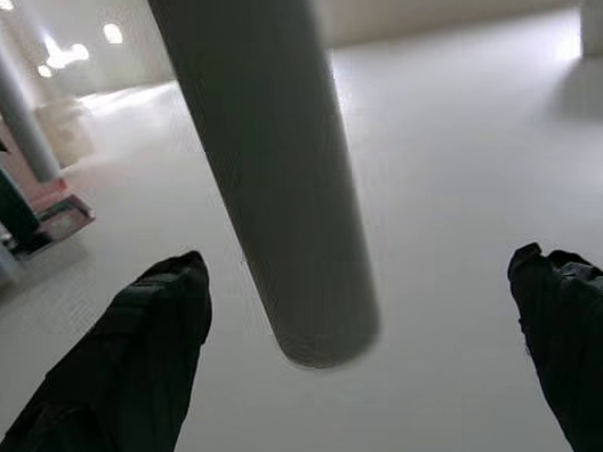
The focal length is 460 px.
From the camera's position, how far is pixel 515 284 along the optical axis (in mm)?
98

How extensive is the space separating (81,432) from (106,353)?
0.036 feet

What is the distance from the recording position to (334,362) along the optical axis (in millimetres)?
104

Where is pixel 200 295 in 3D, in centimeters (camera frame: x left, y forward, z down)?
(2.1, 9.7, 1.4)

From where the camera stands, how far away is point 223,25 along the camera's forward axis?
75 mm

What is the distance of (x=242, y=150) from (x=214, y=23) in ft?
0.07

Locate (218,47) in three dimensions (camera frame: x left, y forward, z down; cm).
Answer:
(1.4, 7.7, -2.9)

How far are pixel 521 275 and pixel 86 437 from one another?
0.276 feet

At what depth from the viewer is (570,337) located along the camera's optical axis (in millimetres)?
76

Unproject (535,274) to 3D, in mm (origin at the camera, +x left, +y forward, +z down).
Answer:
(-47, 90, 10)

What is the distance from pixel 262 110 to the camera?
77mm

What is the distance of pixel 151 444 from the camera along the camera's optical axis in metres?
0.07

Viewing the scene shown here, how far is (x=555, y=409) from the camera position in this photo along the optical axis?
83 mm

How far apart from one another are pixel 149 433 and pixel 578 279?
0.08m

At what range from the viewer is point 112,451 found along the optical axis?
6.4cm

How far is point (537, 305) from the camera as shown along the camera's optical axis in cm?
8.8
